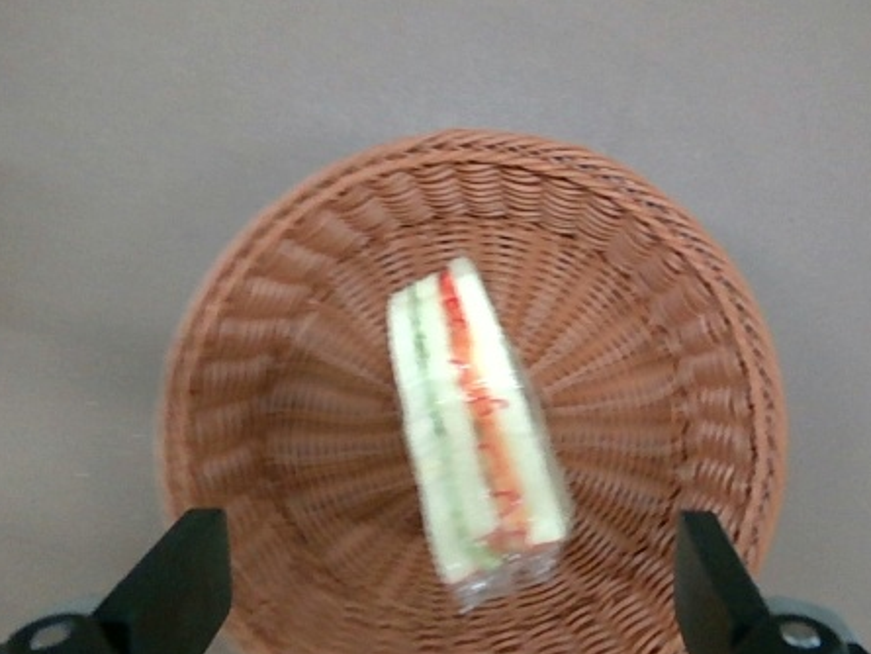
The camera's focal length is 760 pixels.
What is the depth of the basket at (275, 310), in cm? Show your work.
Physical size ≈ 28.8 cm
Edge pixels: (165, 435), (785, 435)
Size in pixels = 785 - 165 = 620 px
Distance = focal length · physical size / size in pixels = 760 · 28.8 / 620 = 35.3 cm
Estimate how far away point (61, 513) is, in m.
0.40
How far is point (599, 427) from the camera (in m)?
0.39
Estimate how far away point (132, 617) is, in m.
0.11
